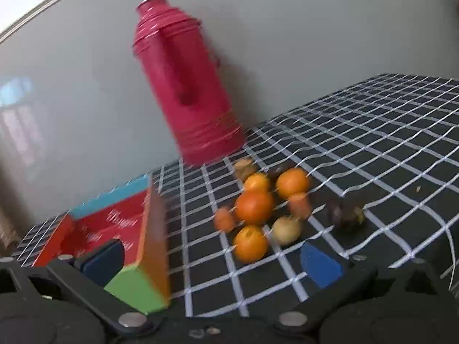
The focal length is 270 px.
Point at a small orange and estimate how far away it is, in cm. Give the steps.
Position in the image: (252, 243)
Edges: (251, 225), (251, 262)
Apparent span = 262 - 225 = 37 px
Physical span ≈ 3.4 cm
Depth = focal length * physical span / apparent span = 270 * 3.4 / 37 = 24.8 cm
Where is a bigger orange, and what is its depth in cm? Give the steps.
Position in the image: (253, 205)
Edges: (235, 207), (273, 207)
Apparent span = 273 - 235 = 38 px
Physical span ≈ 4.0 cm
Depth = focal length * physical span / apparent span = 270 * 4.0 / 38 = 28.4 cm
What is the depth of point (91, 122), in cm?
61.8
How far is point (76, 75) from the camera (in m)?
0.576
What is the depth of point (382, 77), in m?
0.624
